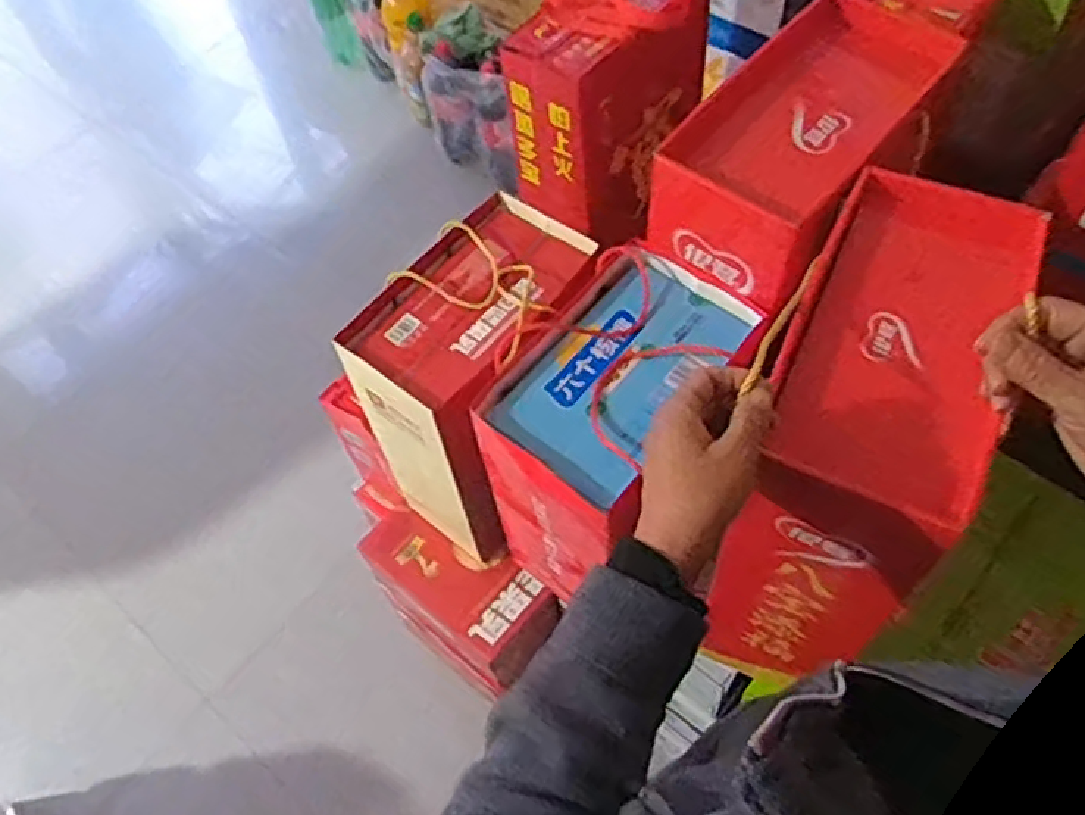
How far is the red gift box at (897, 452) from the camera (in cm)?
69.9
